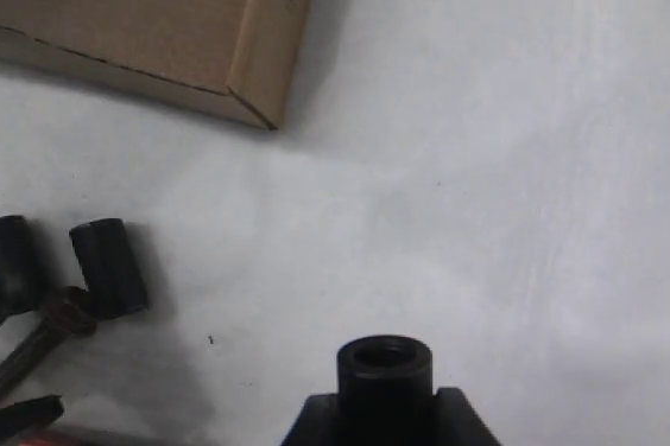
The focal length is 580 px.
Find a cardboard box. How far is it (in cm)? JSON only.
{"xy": [210, 56], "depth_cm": 16.4}
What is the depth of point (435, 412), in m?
0.104
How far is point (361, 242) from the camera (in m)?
0.215
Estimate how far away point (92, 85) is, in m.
0.214
